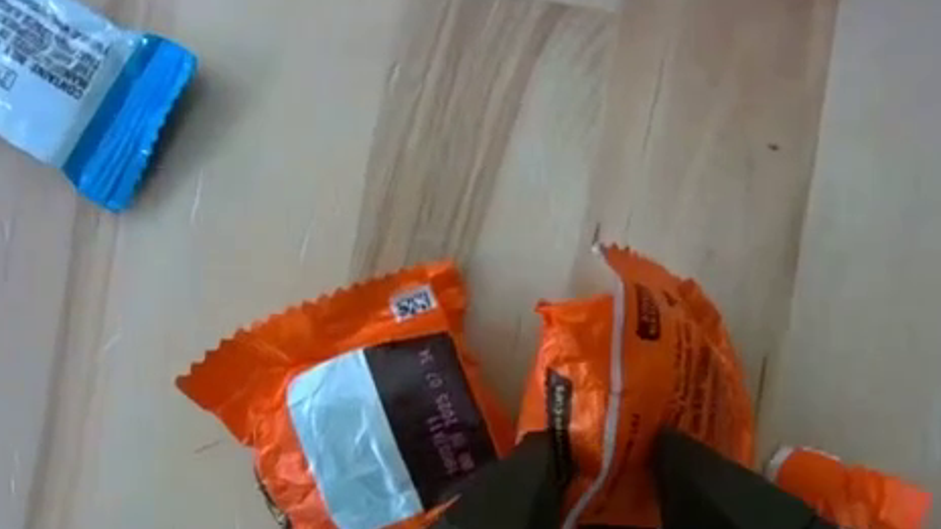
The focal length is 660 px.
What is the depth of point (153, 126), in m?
0.123
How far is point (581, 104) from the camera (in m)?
0.129
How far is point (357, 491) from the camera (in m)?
0.110
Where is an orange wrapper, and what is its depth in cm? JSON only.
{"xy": [343, 388], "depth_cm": 11.1}
